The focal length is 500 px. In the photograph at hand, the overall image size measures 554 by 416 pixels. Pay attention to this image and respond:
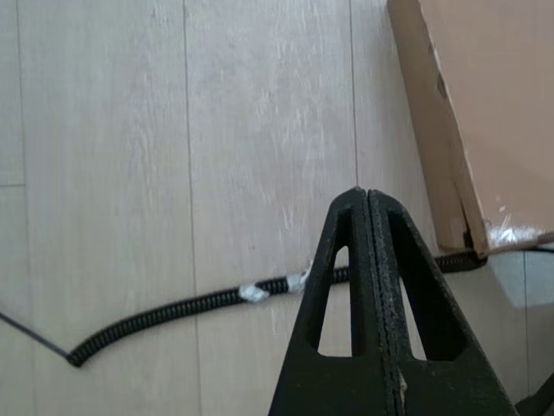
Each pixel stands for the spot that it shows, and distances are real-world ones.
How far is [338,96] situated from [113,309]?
37.9cm

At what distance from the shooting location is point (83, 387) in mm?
630

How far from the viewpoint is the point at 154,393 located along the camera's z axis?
2.050 feet

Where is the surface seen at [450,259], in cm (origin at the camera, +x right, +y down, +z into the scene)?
(20.9, 6.2, 59.5)

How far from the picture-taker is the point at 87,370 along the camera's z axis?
630 mm

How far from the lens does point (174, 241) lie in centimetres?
62.9

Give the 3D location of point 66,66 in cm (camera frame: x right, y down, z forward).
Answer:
(-25.2, -16.9, 63.6)

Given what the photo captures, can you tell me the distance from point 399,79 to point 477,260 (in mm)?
242

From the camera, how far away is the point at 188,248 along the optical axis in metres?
0.628

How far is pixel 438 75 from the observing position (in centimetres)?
46.7

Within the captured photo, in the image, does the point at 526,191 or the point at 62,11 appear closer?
the point at 526,191

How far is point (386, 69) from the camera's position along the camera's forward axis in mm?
621

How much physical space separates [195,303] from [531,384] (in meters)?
0.426

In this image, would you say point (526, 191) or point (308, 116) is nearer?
point (526, 191)

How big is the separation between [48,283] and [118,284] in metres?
0.084

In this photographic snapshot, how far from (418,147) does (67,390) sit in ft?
1.707

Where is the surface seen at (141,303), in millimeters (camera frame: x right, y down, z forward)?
(-164, 117, 629)

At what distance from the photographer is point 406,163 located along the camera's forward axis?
24.22 inches

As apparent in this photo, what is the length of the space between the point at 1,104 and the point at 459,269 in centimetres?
58.7

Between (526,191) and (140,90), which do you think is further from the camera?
(140,90)

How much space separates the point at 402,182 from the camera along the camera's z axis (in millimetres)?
616
